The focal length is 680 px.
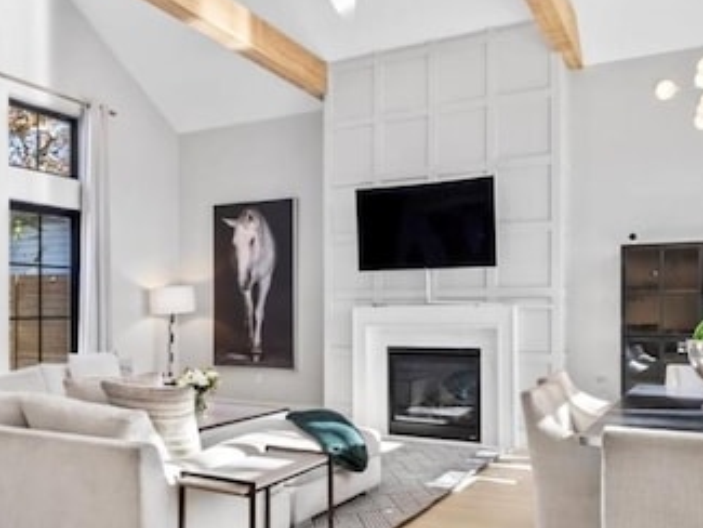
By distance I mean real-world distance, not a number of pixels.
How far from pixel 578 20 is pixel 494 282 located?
230 centimetres

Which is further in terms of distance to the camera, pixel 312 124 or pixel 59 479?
pixel 312 124

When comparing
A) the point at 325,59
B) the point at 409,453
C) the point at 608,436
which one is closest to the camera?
the point at 608,436

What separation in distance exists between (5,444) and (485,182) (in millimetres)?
4234

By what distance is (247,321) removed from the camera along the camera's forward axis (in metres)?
7.59

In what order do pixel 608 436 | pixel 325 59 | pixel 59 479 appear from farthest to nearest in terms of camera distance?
1. pixel 325 59
2. pixel 59 479
3. pixel 608 436

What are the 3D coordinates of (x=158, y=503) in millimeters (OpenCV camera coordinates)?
(-771, 963, 2703)

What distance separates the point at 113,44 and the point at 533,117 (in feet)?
14.7

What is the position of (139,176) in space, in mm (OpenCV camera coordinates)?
(-2363, -966, 7726)

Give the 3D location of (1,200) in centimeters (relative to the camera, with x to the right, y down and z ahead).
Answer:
(-315, -56, 626)

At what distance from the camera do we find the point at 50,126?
692cm

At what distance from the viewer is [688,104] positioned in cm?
550

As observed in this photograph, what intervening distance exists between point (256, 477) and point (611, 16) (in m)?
4.78

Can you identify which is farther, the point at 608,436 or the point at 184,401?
the point at 184,401

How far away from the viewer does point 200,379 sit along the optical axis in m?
4.37

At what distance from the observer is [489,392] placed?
19.3ft

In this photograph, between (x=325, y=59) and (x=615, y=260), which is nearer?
(x=615, y=260)

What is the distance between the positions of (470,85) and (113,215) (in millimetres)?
3974

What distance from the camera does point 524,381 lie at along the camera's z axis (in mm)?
5802

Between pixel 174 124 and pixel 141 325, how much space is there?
94.5 inches

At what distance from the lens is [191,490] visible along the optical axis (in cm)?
285

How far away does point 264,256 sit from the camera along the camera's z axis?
7.57 m

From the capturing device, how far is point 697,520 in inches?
73.8
